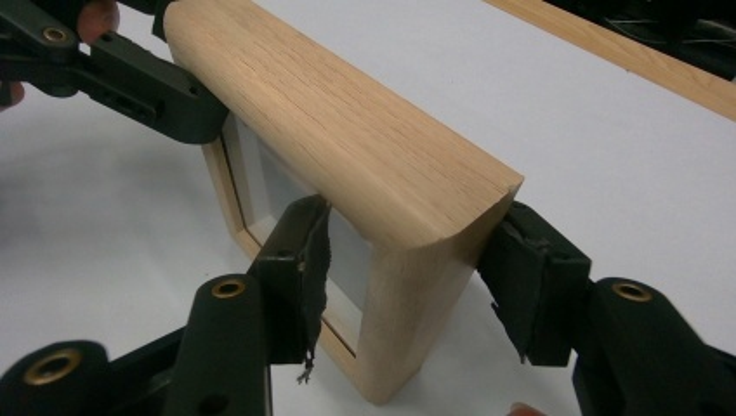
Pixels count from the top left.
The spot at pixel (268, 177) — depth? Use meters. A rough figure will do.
0.14
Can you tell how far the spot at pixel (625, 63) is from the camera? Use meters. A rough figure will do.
0.36
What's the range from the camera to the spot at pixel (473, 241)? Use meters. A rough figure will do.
0.08
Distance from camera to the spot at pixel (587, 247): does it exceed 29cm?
nope
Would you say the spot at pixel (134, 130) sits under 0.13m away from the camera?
nope
